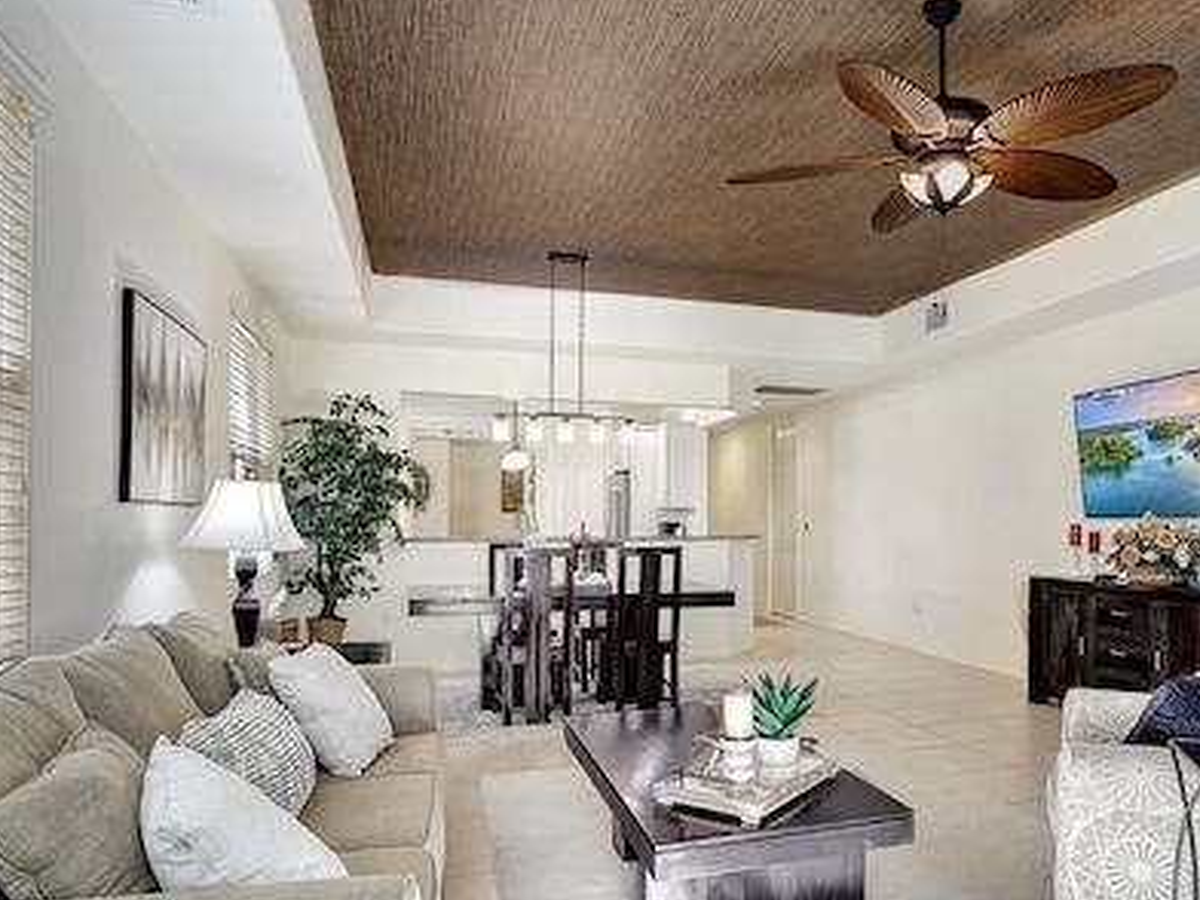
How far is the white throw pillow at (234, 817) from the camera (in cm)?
146.3
